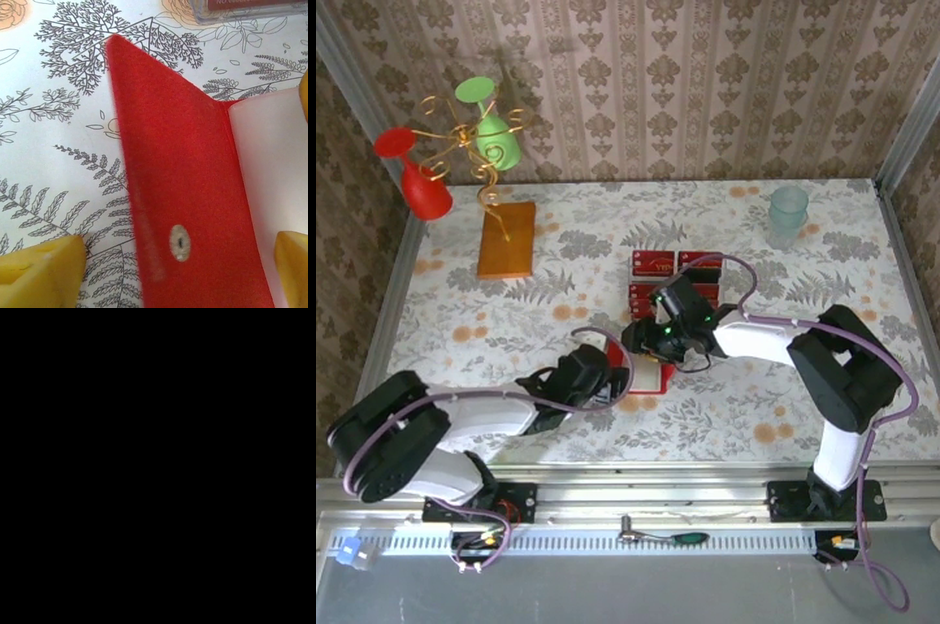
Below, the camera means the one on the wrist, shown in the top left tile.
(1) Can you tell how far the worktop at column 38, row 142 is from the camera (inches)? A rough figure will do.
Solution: 5 inches
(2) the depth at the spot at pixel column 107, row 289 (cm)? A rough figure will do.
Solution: 10 centimeters
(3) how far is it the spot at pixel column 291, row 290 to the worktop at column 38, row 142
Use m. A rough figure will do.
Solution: 0.12 meters
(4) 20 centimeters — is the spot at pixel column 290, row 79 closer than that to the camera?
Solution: yes
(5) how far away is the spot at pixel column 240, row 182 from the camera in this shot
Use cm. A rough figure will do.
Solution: 10 centimeters
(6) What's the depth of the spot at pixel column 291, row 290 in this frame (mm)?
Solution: 78 millimeters
